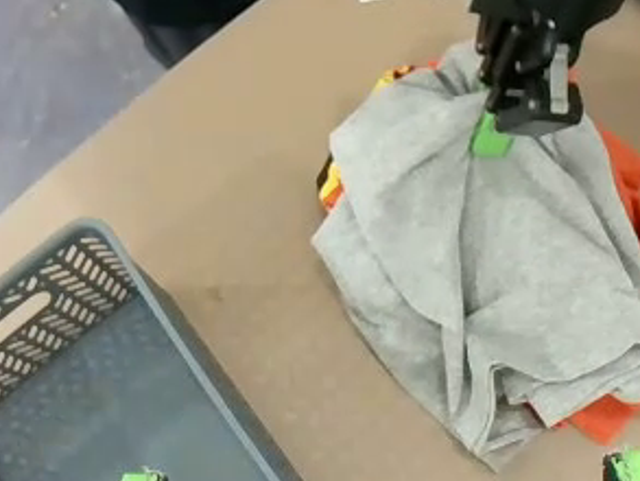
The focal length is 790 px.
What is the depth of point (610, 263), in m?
0.484
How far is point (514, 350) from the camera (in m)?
0.477
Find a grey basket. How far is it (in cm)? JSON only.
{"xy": [68, 379], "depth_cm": 58.7}
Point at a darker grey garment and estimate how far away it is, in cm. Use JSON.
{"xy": [492, 278], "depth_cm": 49.5}
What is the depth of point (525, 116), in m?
0.401
